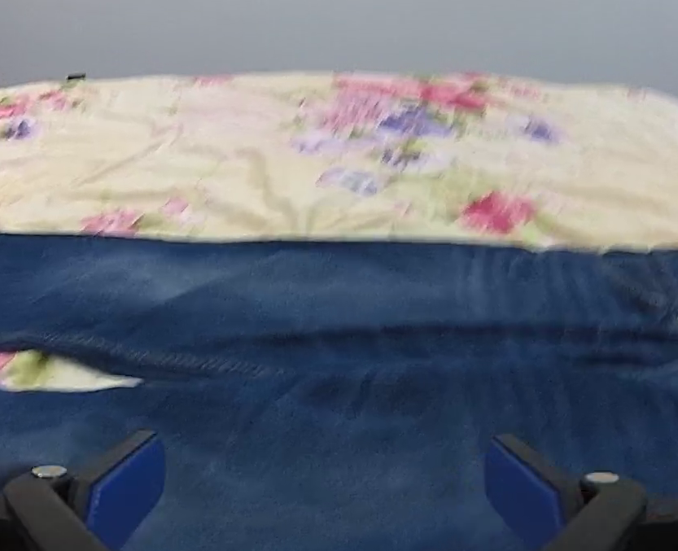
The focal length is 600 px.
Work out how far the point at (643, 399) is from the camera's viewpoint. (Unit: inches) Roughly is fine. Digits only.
15
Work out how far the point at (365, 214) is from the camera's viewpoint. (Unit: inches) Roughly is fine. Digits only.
26
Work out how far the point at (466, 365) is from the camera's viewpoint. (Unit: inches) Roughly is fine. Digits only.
17
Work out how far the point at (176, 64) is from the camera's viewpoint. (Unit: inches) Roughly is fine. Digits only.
86
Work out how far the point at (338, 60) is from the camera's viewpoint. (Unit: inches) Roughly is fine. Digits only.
83
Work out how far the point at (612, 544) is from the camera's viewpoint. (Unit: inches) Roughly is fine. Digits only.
3
